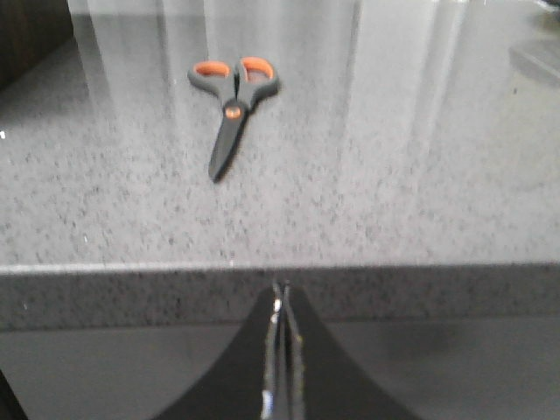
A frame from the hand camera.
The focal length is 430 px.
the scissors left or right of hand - left
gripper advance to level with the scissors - 26cm
